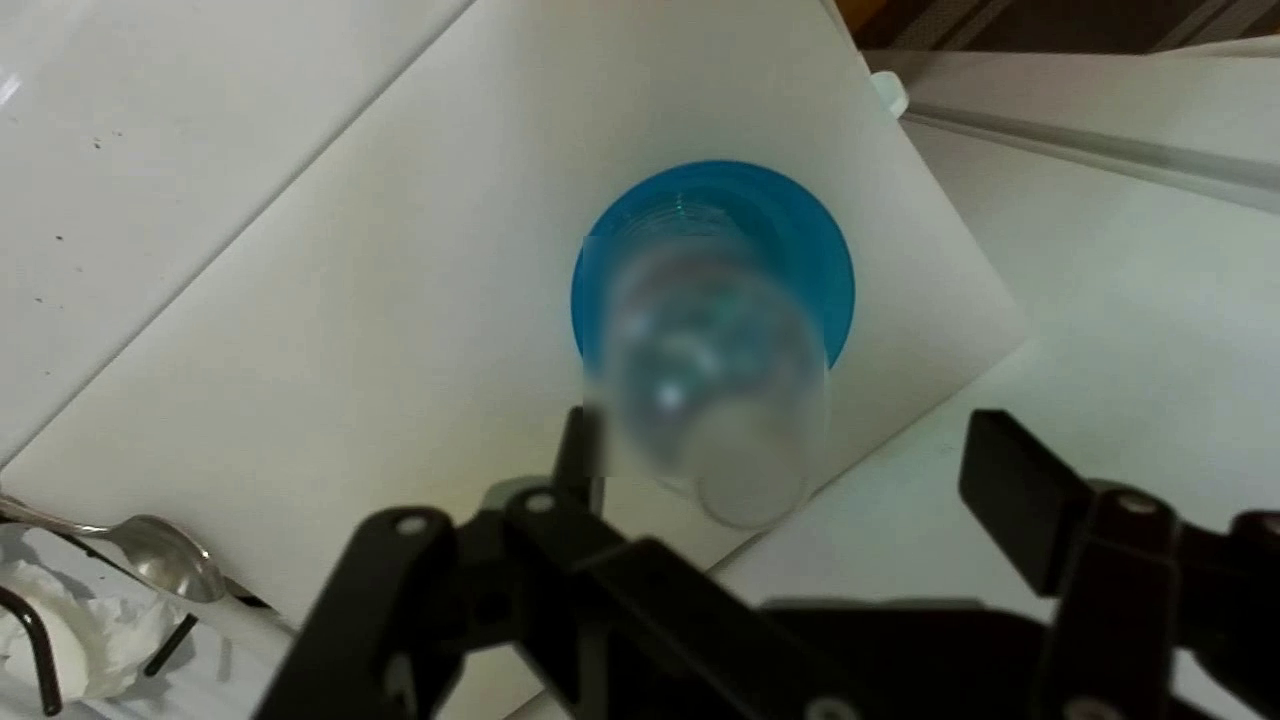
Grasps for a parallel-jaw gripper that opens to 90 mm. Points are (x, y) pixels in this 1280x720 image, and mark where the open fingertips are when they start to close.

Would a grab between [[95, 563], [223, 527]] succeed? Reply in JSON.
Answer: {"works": false, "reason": "slips"}

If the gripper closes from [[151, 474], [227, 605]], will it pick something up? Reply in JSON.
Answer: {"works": true}

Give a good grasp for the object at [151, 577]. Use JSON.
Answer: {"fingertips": [[114, 499], [253, 582]]}

